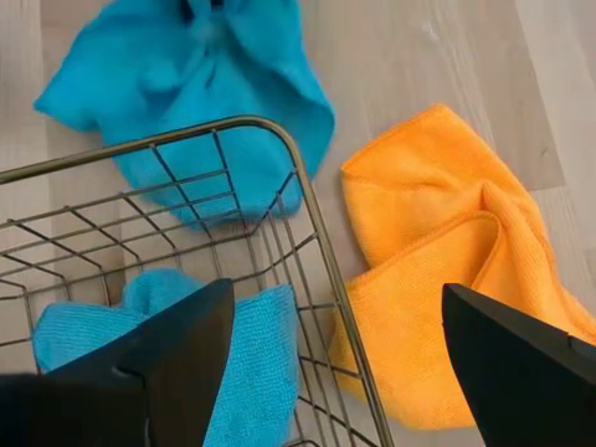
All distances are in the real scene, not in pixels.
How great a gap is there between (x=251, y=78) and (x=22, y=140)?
0.16 meters

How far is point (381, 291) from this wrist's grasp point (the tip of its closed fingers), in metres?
0.12

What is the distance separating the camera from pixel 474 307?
88 mm

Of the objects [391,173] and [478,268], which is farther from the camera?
[391,173]

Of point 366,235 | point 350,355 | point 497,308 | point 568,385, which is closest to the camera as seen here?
point 568,385

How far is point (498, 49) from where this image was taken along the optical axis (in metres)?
0.31

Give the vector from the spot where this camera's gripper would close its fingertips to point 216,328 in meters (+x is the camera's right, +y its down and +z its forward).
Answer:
(-0.030, 0.004, -0.021)

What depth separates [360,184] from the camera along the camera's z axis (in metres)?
0.27

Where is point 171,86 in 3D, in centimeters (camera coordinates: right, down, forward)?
(-8.3, -9.1, 26.7)

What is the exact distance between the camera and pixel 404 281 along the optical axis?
0.23 meters

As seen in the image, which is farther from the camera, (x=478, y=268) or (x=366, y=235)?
(x=366, y=235)

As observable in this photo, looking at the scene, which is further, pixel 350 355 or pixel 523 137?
pixel 523 137

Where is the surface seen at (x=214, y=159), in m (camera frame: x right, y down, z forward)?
(-0.056, -0.043, 0.270)

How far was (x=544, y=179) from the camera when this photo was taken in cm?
28.8

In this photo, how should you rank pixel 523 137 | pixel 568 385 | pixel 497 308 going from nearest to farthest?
pixel 568 385 → pixel 497 308 → pixel 523 137

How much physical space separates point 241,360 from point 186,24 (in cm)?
22.6

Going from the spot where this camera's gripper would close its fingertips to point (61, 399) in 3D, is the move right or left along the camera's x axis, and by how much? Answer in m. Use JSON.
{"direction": "left", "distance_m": 0.036}

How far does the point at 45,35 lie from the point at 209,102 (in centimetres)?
14.0

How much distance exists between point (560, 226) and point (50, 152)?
14.11 inches

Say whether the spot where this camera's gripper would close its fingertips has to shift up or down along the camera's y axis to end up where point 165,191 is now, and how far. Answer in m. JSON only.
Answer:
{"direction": "up", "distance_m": 0.040}

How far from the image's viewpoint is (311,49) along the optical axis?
1.000 ft

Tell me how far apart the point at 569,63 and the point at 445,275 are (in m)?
0.22

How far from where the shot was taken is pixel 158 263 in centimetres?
26.9

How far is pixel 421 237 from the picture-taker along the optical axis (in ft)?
0.83

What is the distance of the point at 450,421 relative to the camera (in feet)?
0.73

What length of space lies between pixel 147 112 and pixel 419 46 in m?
0.21

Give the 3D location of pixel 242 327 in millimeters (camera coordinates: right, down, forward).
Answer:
(-24, 45, 174)
